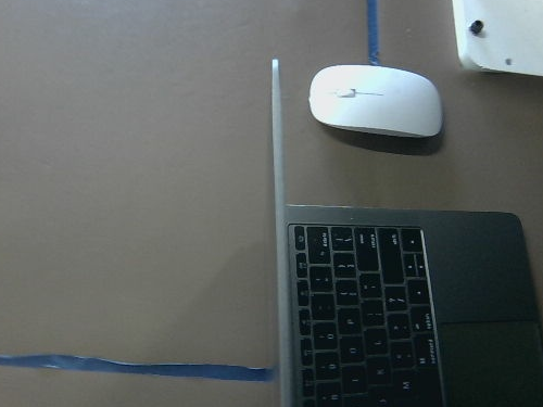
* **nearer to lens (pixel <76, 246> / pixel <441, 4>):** pixel <76, 246>
